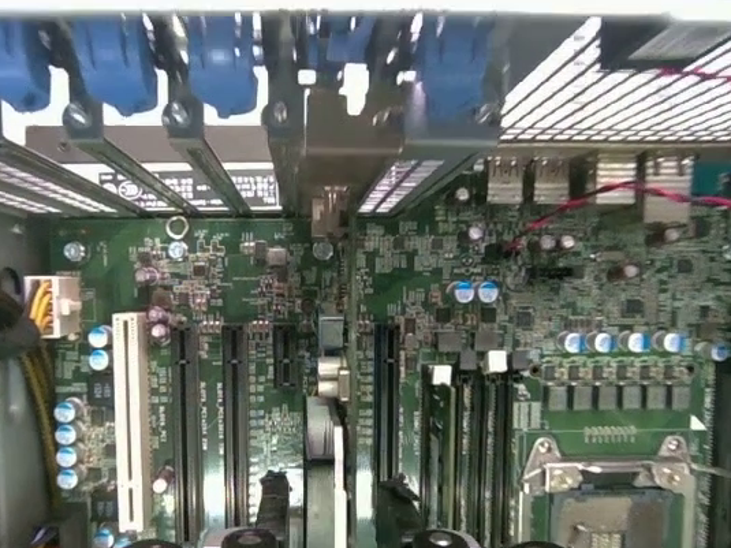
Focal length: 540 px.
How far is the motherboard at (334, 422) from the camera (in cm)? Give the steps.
Physical size ≈ 26.8 cm
Edges: (63, 444), (712, 393)
Apparent size = √((712 − 63)² + (444 − 393)²) = 651 px
Distance from the camera = focal length × physical size / apparent size = 540 × 26.8 / 651 = 22.2 cm
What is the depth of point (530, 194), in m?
0.205
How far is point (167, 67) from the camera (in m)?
0.101
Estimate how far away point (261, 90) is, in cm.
10.4
